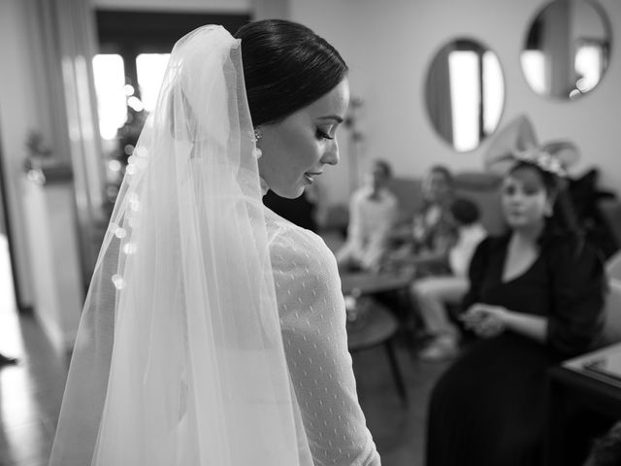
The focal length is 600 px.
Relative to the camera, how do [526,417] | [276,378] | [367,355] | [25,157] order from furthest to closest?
1. [25,157]
2. [367,355]
3. [526,417]
4. [276,378]

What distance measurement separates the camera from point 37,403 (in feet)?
10.6

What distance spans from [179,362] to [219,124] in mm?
345

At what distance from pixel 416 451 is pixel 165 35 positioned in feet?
15.0

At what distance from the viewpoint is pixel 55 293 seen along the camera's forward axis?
399cm

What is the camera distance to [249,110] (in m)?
0.84

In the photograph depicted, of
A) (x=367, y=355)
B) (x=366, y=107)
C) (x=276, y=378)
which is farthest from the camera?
(x=366, y=107)

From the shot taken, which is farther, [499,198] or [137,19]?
[137,19]

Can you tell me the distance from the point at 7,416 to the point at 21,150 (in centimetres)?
262

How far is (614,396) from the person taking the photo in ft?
4.83

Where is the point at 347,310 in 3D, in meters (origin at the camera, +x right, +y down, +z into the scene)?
(0.19, 0.40, 3.11)

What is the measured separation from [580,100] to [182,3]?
3679 mm

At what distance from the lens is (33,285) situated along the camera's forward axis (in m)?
5.05

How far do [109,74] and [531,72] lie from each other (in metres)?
3.62

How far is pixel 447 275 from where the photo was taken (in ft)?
13.2

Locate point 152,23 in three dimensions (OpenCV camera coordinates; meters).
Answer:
(-1.46, -1.94, 5.60)

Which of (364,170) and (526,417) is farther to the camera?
(364,170)

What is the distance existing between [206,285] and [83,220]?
4768 mm

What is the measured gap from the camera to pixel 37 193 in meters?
4.14

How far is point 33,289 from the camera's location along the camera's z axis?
5059 millimetres

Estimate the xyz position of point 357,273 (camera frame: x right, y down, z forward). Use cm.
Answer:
(32, 28, 416)

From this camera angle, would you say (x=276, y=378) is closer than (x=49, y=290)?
Yes

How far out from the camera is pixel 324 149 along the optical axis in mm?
872
